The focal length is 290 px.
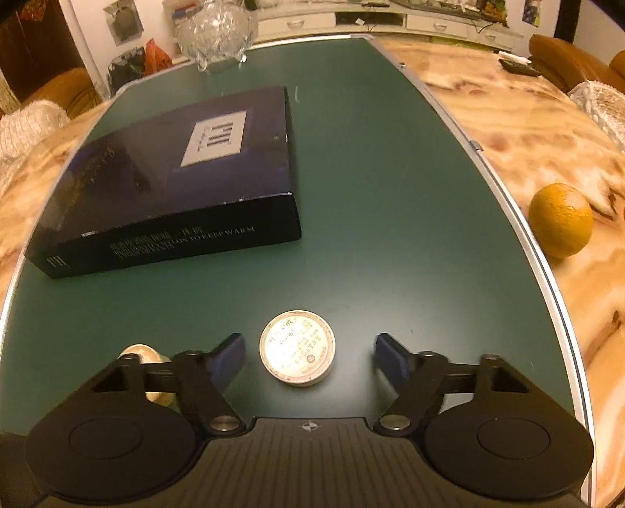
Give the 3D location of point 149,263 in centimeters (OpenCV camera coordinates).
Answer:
(-13.1, -0.4, 21.4)

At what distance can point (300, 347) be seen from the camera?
0.149 metres

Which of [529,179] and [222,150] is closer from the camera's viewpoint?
[222,150]

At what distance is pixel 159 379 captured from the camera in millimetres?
81

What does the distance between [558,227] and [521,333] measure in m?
0.091

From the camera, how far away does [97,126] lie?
385 mm

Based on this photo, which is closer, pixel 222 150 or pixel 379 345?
pixel 379 345

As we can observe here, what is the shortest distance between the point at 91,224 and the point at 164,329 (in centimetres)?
10.3

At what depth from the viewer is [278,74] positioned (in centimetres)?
37.3

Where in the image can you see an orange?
[561,220]

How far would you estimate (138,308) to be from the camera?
0.638 feet

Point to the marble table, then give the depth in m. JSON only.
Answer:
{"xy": [527, 129], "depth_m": 0.299}

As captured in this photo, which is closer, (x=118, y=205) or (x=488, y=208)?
(x=118, y=205)

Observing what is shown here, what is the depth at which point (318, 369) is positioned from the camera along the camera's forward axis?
14.3cm

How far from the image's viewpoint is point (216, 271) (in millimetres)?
204

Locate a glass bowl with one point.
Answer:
(213, 33)

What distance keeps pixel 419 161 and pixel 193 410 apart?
26.2 cm

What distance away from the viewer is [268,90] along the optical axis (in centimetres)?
24.7

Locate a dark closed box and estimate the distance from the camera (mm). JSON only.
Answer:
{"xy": [175, 180], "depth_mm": 189}

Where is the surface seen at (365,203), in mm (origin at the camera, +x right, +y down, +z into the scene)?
(44, -51, 223)

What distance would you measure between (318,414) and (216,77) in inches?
19.73
